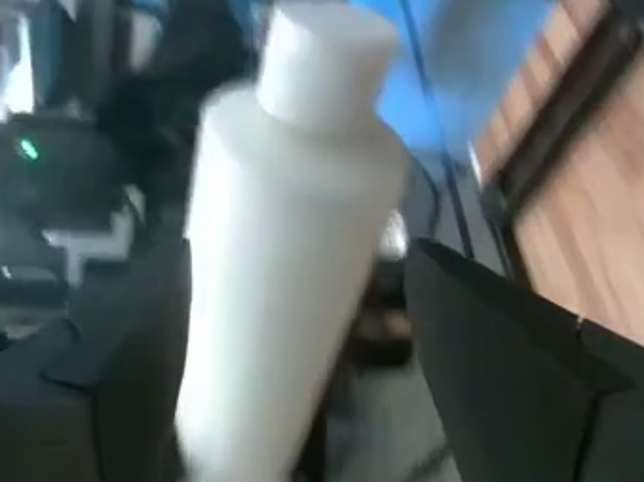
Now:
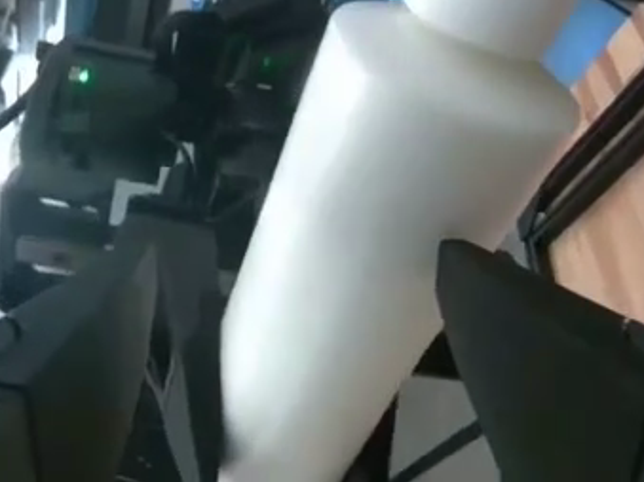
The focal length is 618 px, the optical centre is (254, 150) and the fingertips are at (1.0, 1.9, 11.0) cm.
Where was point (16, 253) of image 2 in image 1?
out of view
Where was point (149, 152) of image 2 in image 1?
[100, 209]
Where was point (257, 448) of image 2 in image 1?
[208, 467]
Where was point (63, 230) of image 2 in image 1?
[24, 297]
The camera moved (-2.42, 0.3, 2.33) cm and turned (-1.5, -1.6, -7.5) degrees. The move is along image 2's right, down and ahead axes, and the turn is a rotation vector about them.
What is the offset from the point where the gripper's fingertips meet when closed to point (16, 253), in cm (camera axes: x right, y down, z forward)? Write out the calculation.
Same point in image 1: out of view, so can't triangulate
Depth ≈ 19.9 cm
Right of the camera = (x - centre x) · depth / focal length = (16 - 254) · 19.9 / 618 = -7.7 cm
Down from the camera = (y - centre y) · depth / focal length = (253 - 150) · 19.9 / 618 = 3.3 cm
Offset = (right, down, depth) - fingertips = (-7.7, 3.3, 19.9) - (1.0, 1.9, 11.0) = (-8.7, 1.4, 8.9) cm
If I closed now, would that point be between the fingertips? no
